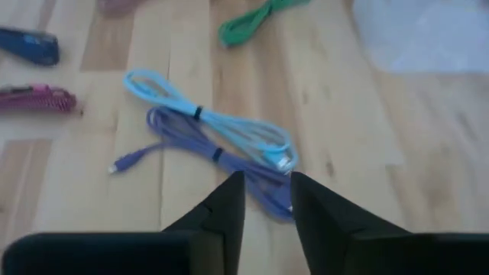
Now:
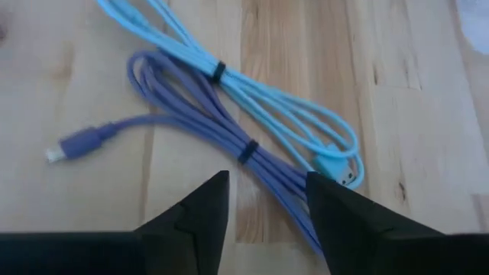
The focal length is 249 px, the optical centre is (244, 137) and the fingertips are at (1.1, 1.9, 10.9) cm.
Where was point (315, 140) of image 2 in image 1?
[262, 143]
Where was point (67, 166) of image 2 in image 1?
[118, 175]
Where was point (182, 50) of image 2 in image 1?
[176, 104]
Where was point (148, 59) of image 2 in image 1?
[157, 112]
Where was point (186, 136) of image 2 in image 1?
[183, 152]
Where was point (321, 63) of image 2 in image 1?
[265, 97]
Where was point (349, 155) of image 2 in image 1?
[285, 148]
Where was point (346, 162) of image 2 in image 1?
[284, 153]
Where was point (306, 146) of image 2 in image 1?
[256, 148]
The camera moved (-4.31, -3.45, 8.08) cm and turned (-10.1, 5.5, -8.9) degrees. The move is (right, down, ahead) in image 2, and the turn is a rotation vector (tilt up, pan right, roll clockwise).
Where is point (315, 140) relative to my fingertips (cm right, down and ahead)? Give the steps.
Same point in image 1: (262, 143)
Lens distortion: small
Corrected for the turn = (262, 143) rotated by (10.1, -5.5, 8.9) degrees = (240, 100)
Shift in x = 240 − 315 = -75 px
Pixels from centre = 240 − 244 = -4 px
Depth = (focal length × move right − pixels from centre × move ahead) / shift = (249 × (-4.31) − (-4) × 8.08) / (-75) = (-1073.19 − (-32.32)) / (-75) = -1040.87 / (-75) = 13.9 cm
Right of the camera = (x − centre x) × depth / focal length = (315 − 244) × 13.9 / 249 = 4.0 cm
Down from the camera = (y − centre y) × depth / focal length = (140 − 137) × 13.9 / 249 = 0.2 cm
Offset = (right, down, depth) − fingertips = (4.0, 0.2, 13.9) − (1.1, 1.9, 10.9) = (2.9, -1.7, 3.0) cm
If I closed now, would that point be between the fingertips? no
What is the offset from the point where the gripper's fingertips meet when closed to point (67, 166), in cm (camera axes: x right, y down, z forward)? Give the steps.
Same point in image 1: (118, 175)
Lens distortion: small
Corrected for the turn = (118, 175) rotated by (10.1, -5.5, 8.9) degrees = (86, 109)
Shift in y = 109 − 166 = -57 px
Pixels from centre = 109 − 137 = -28 px
Depth = (focal length × move down − pixels from centre × move ahead) / shift = (249 × (-3.45) − (-28) × 8.08) / (-57) = (-859.05 − (-226.24)) / (-57) = -632.81 / (-57) = 11.1 cm
Right of the camera = (x − centre x) × depth / focal length = (67 − 244) × 11.1 / 249 = -7.9 cm
Down from the camera = (y − centre y) × depth / focal length = (166 − 137) × 11.1 / 249 = 1.3 cm
Offset = (right, down, depth) − fingertips = (-7.9, 1.3, 11.1) − (1.1, 1.9, 10.9) = (-9.0, -0.6, 0.2) cm
If I closed now, would that point be between the fingertips? no
